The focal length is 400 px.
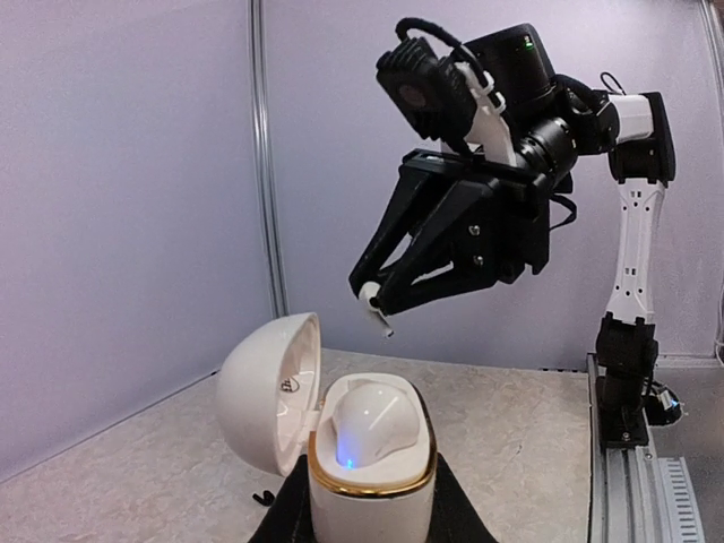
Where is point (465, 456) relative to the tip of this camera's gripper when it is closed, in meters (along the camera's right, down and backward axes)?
(0.130, 0.185, -0.371)

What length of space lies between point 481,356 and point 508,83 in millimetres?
668

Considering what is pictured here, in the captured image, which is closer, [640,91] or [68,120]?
[68,120]

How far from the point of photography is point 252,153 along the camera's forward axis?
0.927 m

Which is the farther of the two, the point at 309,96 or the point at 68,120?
the point at 309,96

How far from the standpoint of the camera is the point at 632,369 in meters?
0.440

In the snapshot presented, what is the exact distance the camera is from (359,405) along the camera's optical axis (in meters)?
0.061

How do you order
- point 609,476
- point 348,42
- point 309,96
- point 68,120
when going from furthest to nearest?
point 309,96 → point 348,42 → point 68,120 → point 609,476

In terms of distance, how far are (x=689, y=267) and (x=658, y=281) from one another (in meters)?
0.069

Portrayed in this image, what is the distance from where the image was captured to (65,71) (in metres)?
0.482

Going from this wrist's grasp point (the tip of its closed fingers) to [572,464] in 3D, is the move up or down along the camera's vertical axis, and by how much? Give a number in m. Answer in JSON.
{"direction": "down", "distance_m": 0.186}

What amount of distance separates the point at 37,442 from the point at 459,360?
32.80 inches

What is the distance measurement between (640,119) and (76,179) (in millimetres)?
819

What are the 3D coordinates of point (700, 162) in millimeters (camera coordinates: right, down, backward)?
(612, -199, -523)

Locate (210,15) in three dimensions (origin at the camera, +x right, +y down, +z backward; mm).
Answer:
(-354, -598, -751)

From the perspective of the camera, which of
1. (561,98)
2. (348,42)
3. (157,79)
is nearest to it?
(561,98)

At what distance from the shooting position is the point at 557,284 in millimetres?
707

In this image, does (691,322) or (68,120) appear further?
(691,322)

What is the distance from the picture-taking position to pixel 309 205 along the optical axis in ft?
3.042

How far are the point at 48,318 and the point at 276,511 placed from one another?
65.0cm

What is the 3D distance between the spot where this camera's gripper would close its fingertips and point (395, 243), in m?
0.142

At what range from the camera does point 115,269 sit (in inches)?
24.33

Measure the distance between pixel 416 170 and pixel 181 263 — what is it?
0.666m

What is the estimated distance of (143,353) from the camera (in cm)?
66.7

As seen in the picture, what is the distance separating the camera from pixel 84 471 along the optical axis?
431 millimetres

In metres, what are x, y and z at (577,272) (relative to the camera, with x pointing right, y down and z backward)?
(0.406, 0.000, -0.683)

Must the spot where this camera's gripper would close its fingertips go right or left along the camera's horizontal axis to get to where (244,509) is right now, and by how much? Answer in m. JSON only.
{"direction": "left", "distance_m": 0.138}
